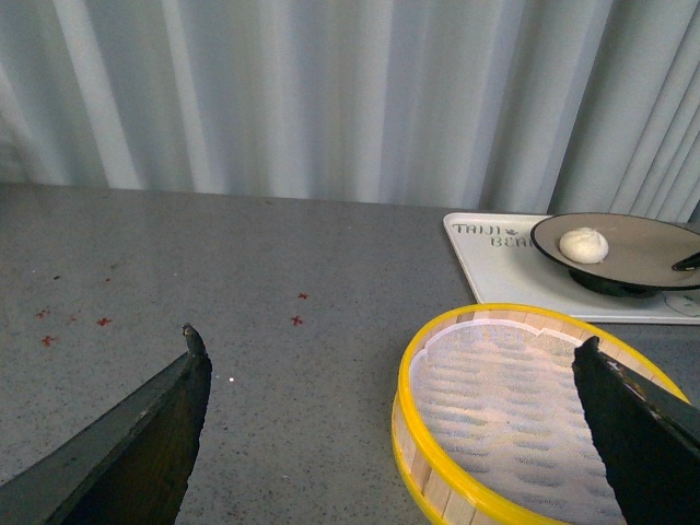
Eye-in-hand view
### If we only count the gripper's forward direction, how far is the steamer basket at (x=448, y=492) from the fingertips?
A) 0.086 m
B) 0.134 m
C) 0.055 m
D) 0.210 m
A) 0.086 m

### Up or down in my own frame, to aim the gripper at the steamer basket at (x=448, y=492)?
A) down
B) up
A) down

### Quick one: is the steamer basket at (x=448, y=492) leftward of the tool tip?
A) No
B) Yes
A) No

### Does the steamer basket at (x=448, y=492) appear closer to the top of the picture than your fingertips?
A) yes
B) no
B) no

